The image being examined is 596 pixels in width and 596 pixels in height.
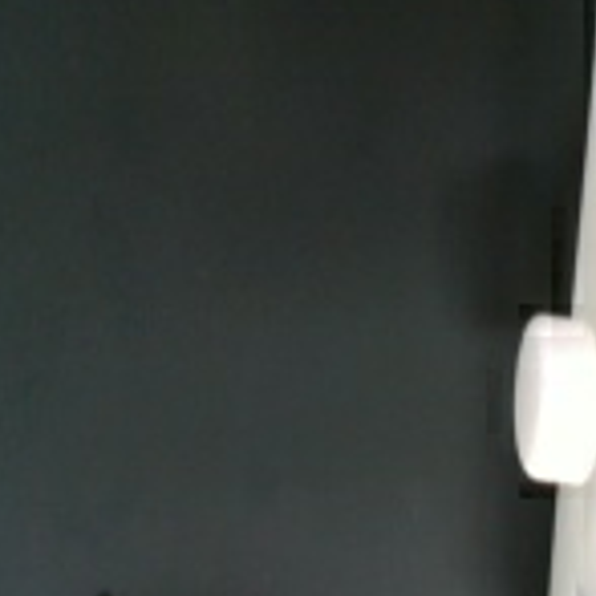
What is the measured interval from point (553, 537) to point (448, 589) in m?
0.027

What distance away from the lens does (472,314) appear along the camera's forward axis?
0.148m

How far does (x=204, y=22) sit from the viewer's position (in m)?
0.145

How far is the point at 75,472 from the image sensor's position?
15.3 centimetres

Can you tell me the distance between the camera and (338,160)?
0.146 meters

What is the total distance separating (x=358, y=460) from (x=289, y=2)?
2.41 inches

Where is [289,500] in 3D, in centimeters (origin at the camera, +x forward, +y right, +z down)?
(15.2, -0.2, 2.7)

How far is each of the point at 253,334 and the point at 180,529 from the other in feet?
0.103

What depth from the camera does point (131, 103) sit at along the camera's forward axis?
146 millimetres

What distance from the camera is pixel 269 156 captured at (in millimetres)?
147

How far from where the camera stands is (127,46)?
0.146 metres

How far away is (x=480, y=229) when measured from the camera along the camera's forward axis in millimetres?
146

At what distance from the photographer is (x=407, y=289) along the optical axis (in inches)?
5.83

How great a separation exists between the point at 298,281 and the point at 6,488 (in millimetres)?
72

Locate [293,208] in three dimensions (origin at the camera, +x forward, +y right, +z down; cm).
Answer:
(14.7, -0.1, -1.1)

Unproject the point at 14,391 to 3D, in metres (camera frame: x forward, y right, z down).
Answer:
(0.152, -0.063, 0.012)

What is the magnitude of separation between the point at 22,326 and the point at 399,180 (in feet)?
0.284

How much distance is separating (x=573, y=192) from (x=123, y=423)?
10.9 cm
